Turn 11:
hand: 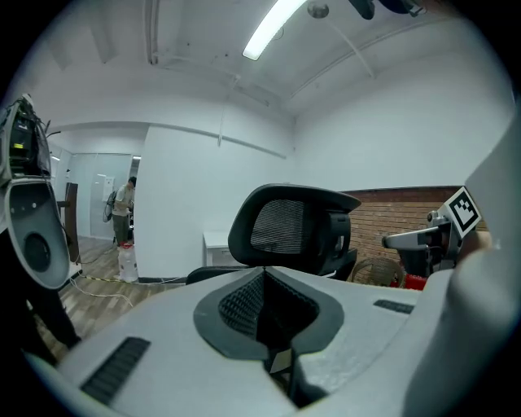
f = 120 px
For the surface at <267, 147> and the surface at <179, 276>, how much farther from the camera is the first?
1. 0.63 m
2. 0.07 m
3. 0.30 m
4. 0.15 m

1

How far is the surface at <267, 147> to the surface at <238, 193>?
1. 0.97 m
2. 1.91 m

1

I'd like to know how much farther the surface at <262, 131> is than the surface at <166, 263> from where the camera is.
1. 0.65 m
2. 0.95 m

1

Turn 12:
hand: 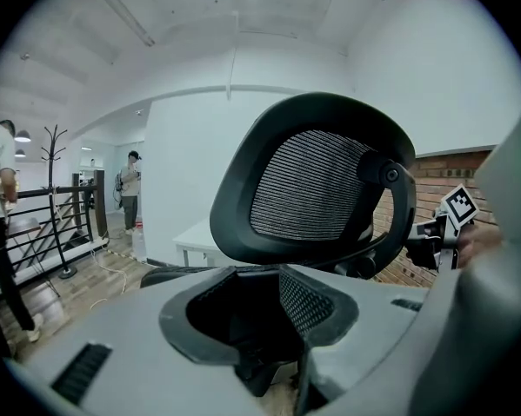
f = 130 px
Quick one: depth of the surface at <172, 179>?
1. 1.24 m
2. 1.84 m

1

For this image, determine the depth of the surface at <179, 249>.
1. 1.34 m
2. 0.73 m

2

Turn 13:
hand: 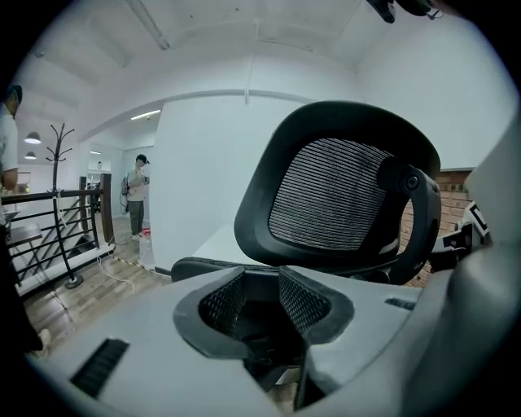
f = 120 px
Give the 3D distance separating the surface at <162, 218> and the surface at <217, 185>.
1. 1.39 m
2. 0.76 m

2

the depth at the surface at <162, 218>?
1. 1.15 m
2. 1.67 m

1

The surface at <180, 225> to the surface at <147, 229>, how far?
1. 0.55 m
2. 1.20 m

1

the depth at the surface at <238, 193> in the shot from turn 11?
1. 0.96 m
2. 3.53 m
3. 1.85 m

3

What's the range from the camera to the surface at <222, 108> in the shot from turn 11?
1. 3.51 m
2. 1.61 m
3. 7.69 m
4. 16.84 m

2

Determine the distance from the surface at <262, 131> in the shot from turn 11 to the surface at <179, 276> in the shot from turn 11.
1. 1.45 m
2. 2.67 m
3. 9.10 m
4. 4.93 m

2

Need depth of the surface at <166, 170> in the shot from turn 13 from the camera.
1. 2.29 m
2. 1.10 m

2

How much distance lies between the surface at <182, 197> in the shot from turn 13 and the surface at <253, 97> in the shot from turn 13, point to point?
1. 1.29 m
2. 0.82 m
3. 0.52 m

1

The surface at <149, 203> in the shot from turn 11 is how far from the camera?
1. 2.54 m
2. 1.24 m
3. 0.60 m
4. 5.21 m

2

